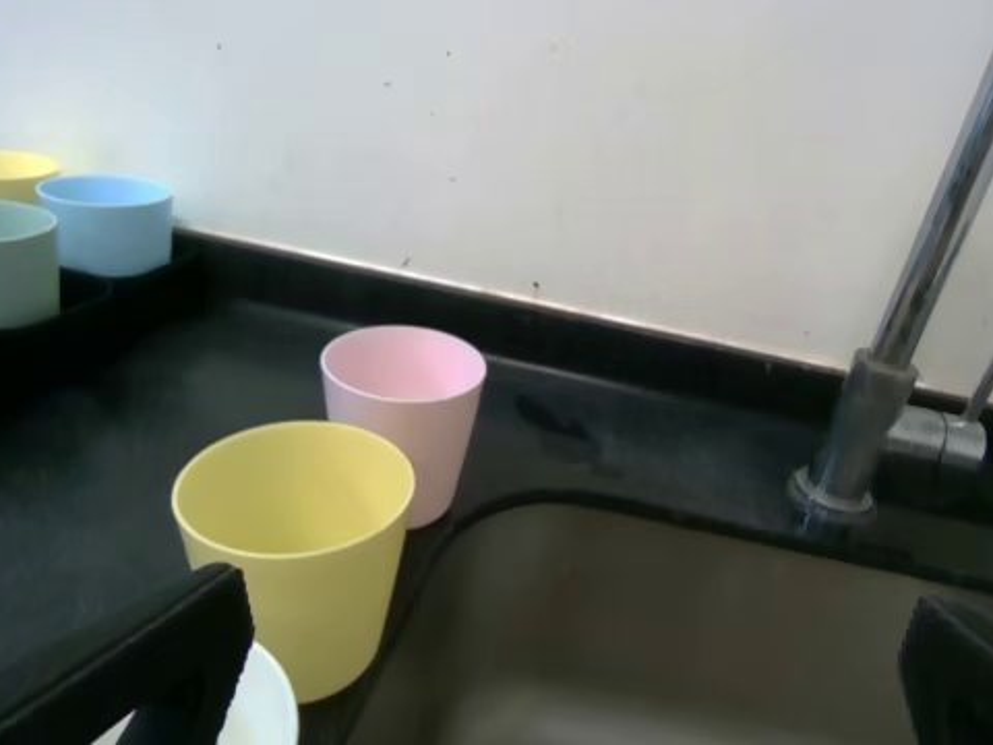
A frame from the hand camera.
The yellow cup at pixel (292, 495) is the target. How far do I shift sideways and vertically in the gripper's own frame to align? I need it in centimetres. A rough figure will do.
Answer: left: 12 centimeters, down: 9 centimeters
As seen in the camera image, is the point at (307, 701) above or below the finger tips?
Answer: below
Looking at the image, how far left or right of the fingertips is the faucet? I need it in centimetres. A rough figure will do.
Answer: right: 17 centimeters
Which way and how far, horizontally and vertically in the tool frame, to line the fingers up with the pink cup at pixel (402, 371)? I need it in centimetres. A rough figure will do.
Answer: left: 9 centimeters, down: 8 centimeters
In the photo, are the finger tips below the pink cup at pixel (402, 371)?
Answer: yes
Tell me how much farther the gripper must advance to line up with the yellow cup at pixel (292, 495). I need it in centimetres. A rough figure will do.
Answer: 14 centimeters
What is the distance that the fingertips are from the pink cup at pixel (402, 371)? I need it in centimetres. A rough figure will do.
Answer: 27 centimeters
